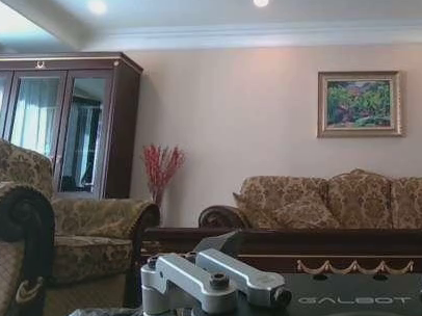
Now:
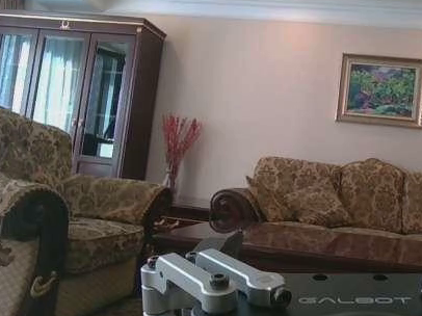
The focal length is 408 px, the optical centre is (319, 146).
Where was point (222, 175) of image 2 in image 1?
[208, 200]
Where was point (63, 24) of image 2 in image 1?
[39, 64]
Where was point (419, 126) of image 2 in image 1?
[398, 134]
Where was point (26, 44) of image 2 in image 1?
[0, 86]
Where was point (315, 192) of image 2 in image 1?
[304, 205]
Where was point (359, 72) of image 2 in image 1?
[335, 88]
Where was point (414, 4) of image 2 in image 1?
[381, 21]
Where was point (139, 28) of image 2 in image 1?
[116, 62]
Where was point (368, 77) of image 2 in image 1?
[345, 92]
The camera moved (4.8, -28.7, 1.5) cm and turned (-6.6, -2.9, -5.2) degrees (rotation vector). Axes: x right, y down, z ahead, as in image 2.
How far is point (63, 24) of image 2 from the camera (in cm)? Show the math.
In image 1: (39, 64)
Lens distortion: small
Corrected for the turn = (39, 64) rotated by (6.6, 2.9, 5.2) degrees = (70, -7)
Parallax in y = -7 - 24 = -31 px
Pixels from centre = -7 - 146 = -153 px
Depth = (focal length * move down - pixels from centre * move ahead) / parallax = (408 * (-28.7) - (-153) * 1.5) / (-31) = (-11709.6 - (-229.5)) / (-31) = -11480.1 / (-31) = 370.3 cm
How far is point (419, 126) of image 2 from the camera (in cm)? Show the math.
In image 1: (398, 134)
Lens distortion: small
Corrected for the turn = (398, 134) rotated by (6.6, 2.9, 5.2) degrees = (423, 95)
Parallax in y = 95 - 126 = -31 px
Pixels from centre = 95 - 146 = -51 px
Depth = (focal length * move down - pixels from centre * move ahead) / parallax = (408 * (-28.7) - (-51) * 1.5) / (-31) = (-11709.6 - (-76.5)) / (-31) = -11633.1 / (-31) = 375.3 cm
